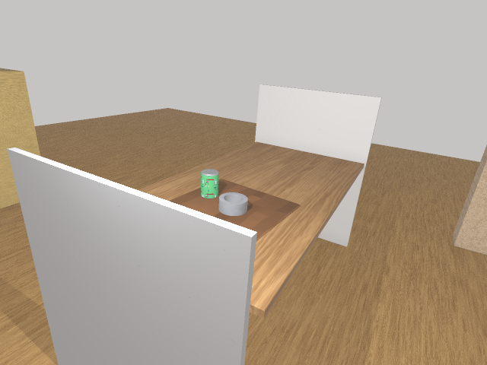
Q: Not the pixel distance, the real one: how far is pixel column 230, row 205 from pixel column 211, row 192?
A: About 6.2 inches.
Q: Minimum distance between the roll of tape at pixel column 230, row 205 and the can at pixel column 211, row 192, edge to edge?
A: About 2.4 inches.
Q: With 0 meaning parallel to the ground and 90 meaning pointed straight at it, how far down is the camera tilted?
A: About 22°.
